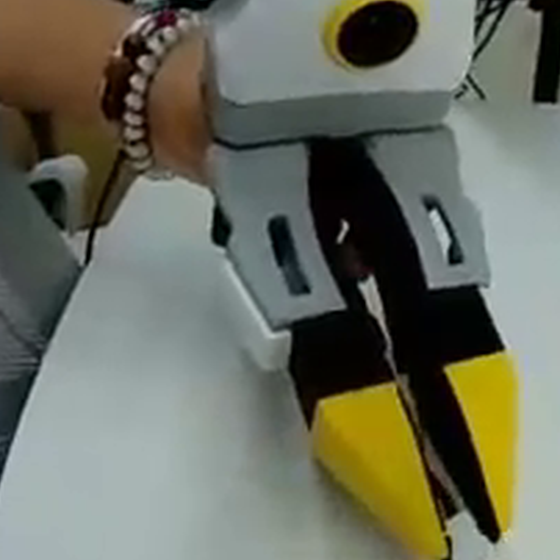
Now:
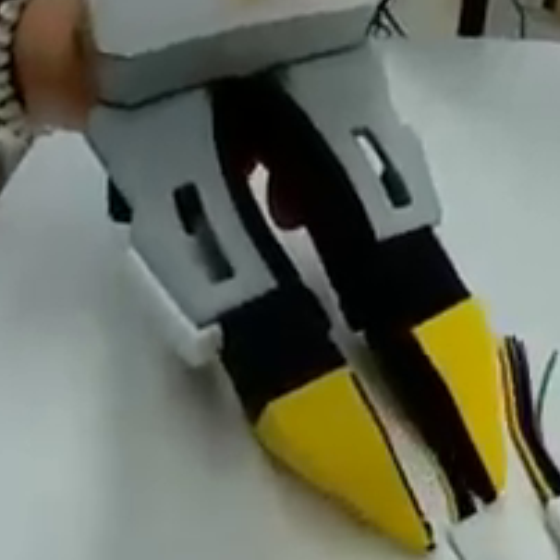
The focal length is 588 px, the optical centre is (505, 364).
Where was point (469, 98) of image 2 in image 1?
[548, 169]
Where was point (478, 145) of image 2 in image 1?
[557, 220]
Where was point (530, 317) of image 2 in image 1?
out of view
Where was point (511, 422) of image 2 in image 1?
out of view
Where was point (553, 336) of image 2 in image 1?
out of view
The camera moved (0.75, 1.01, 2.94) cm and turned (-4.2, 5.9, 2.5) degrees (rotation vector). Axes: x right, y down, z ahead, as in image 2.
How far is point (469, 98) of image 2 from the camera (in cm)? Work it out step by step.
Match in image 1: (548, 169)
Lens distortion: too large to triangulate
Estimated depth ≈ 38.9 cm
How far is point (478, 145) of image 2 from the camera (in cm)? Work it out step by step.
Match in image 1: (557, 220)
Lens distortion: too large to triangulate
Estimated depth ≈ 32.5 cm
